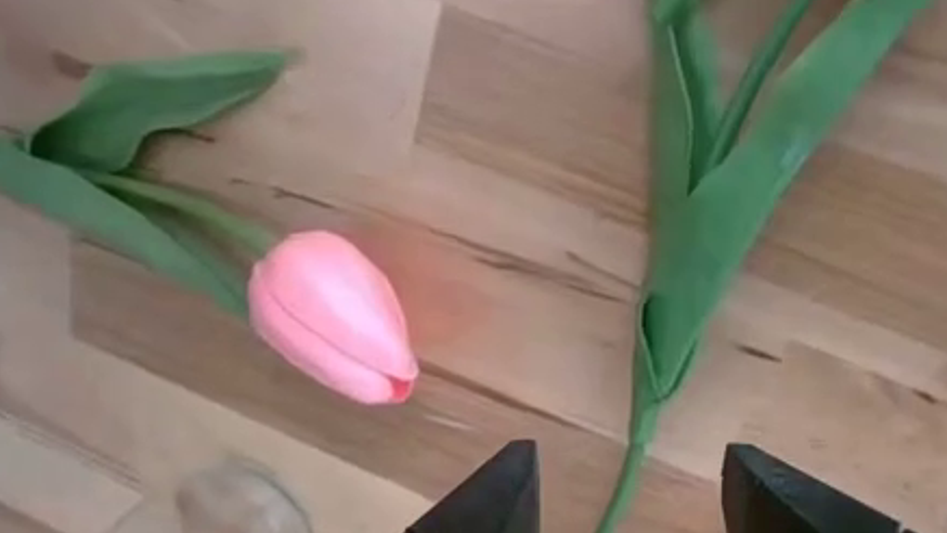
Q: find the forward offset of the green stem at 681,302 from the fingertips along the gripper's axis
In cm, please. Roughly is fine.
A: 5 centimeters.
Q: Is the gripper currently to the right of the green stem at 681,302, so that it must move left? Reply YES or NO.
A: NO
